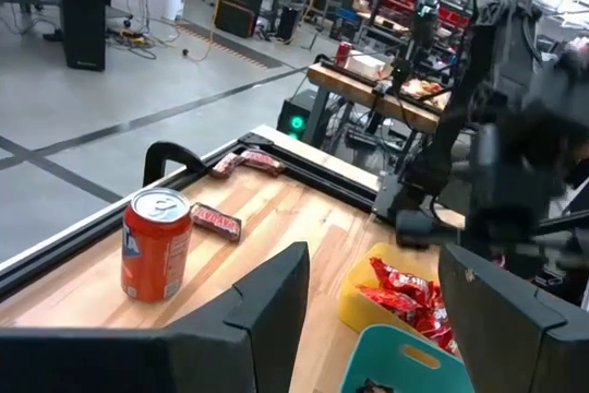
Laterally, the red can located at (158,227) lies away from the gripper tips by 19.5 cm left.
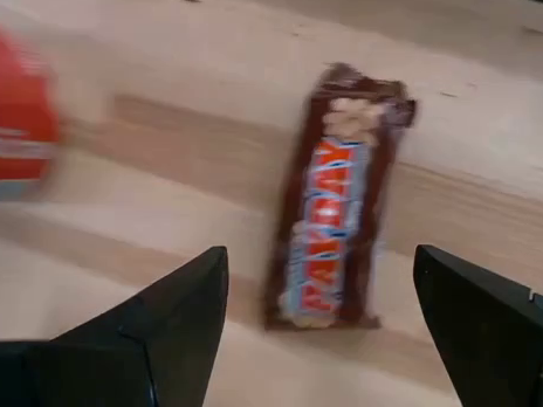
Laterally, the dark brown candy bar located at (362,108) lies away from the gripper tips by 1.2 cm right.
